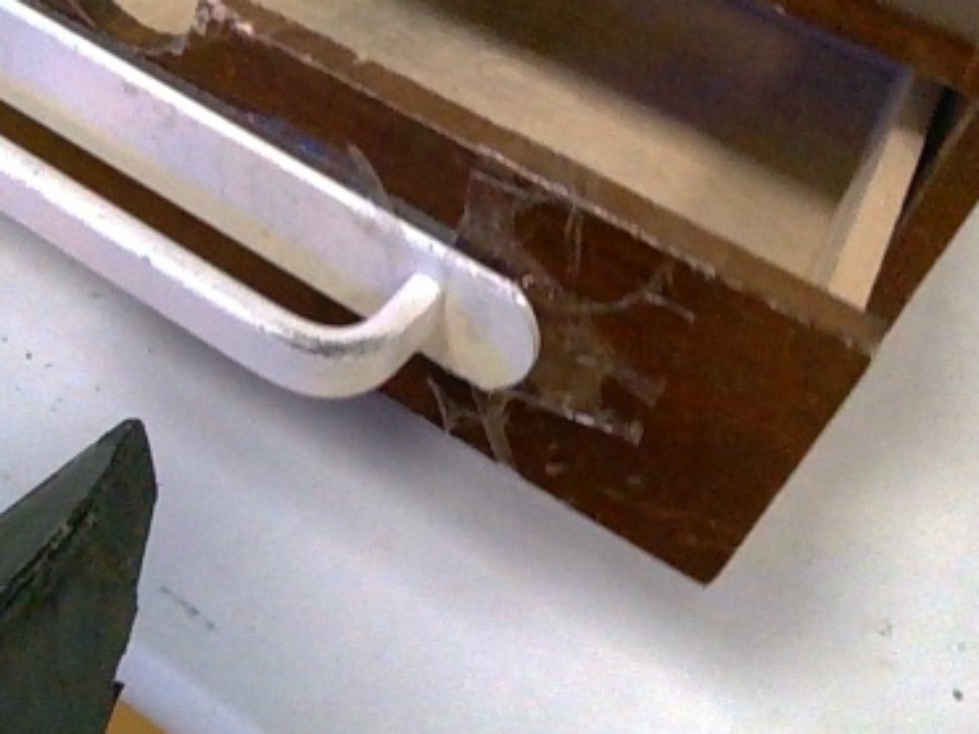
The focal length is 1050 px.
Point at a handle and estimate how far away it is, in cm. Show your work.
Location: (484, 341)
Edges: (84, 262), (180, 95)
Span in pixels = sqrt((180 - 84)**2 + (262 - 95)**2) = 193 px
Real span ~ 4.0 cm
Depth = focal length * real span / span in pixels = 1050 * 4.0 / 193 = 21.8 cm
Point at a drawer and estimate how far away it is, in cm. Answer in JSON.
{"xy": [711, 183], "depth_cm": 31.9}
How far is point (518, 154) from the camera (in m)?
0.19
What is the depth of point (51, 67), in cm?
23.3
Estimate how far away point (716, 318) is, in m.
0.18
